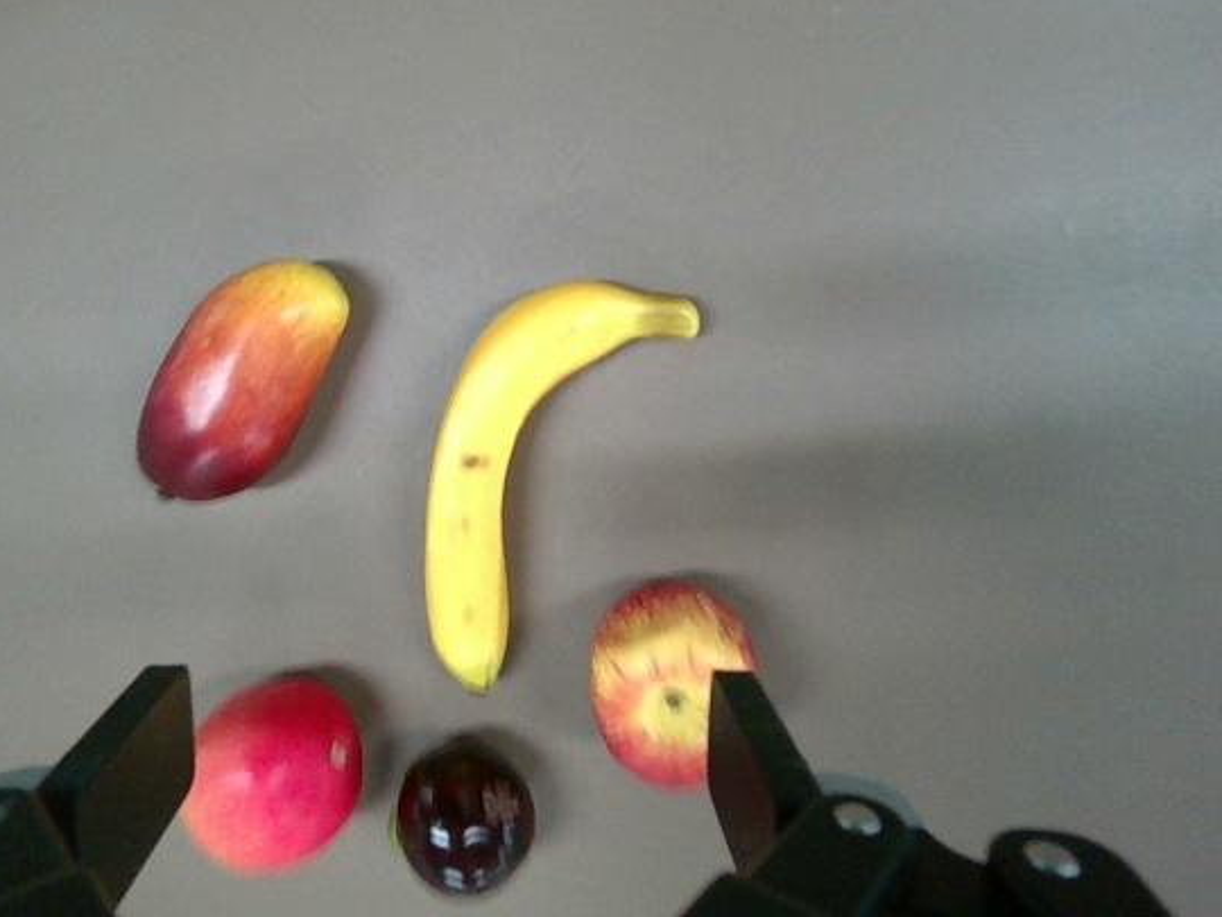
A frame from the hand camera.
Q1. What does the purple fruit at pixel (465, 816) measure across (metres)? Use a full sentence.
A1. For the purple fruit at pixel (465, 816), the width is 0.059 metres.

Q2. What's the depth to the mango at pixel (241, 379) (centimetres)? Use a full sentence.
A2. The distance between the lens and the mango at pixel (241, 379) is 35.9 centimetres.

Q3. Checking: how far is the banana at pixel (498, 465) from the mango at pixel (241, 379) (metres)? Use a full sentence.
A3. In the real scene, the banana at pixel (498, 465) and the mango at pixel (241, 379) are separated by 0.111 metres, point to point.

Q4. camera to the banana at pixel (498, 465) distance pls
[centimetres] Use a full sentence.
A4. Along the camera's viewing axis, the banana at pixel (498, 465) is 35.9 centimetres out.

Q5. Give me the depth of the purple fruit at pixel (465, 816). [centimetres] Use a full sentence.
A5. The distance from the camera to the purple fruit at pixel (465, 816) is 35.9 centimetres.

